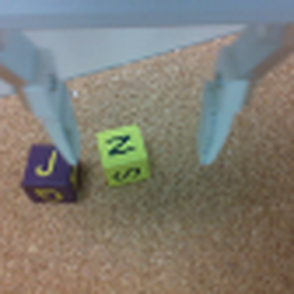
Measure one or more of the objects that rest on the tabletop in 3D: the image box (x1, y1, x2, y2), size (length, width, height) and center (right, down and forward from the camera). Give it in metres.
purple letter cube: [21, 144, 77, 203]; [0.037, 0.036, 0.036]; [-0.073, 0.023, 0.295] m
yellow-green letter cube: [98, 126, 150, 186]; [0.036, 0.036, 0.034]; [-0.019, 0.009, 0.301] m

